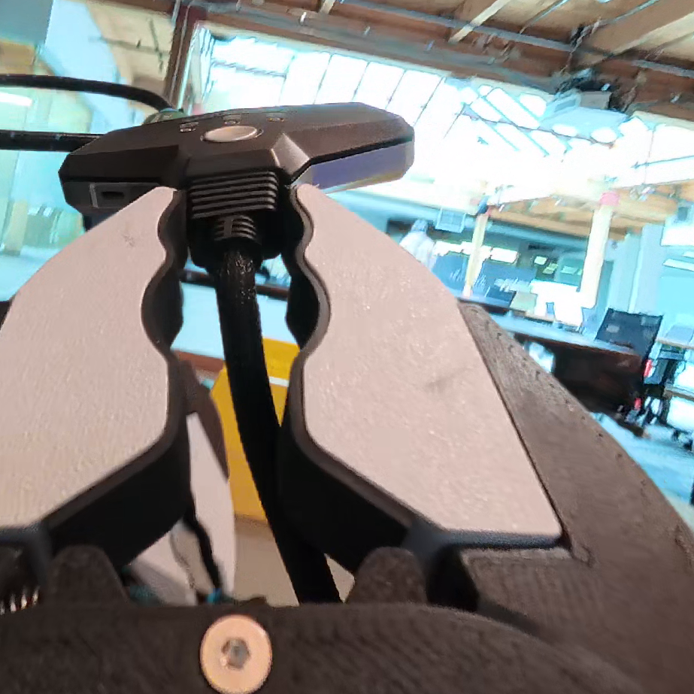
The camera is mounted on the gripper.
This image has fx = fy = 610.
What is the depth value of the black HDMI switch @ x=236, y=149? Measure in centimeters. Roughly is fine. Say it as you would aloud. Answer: fourteen centimetres
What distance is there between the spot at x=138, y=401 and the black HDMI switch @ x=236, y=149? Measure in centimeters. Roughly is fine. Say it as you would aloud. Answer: nine centimetres
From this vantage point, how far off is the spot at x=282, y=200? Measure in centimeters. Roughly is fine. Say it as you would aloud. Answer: thirteen centimetres
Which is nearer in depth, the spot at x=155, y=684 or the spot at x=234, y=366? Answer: the spot at x=155, y=684
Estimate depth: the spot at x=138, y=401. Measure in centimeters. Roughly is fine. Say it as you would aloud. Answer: eight centimetres
